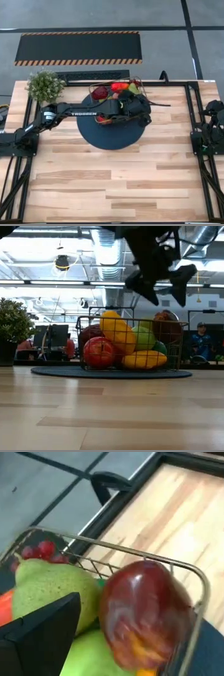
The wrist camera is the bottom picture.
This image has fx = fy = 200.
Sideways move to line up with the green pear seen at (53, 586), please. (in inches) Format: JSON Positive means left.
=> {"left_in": 3.0}
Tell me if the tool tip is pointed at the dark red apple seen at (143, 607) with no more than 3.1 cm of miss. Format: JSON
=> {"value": true}
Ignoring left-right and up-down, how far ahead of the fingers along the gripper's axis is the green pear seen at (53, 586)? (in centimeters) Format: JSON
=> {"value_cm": 5.0}
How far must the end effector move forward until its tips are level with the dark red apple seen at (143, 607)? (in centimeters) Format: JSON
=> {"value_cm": 2.2}
